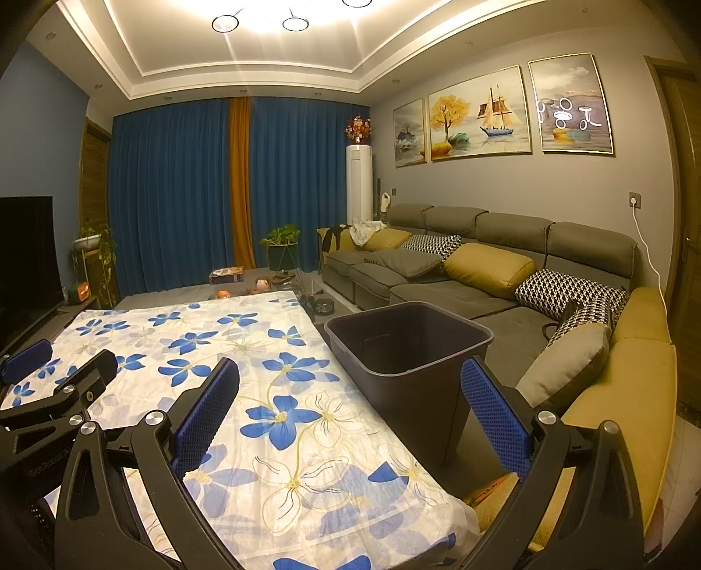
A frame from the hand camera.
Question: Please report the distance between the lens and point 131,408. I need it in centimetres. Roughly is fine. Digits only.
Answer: 28

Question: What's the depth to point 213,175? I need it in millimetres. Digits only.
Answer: 2826

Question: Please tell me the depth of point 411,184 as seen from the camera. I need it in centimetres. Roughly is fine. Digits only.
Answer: 292

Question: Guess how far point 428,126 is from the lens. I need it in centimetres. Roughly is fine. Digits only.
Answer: 244

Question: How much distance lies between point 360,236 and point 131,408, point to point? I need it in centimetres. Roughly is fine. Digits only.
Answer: 270

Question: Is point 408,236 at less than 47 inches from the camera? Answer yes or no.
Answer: No

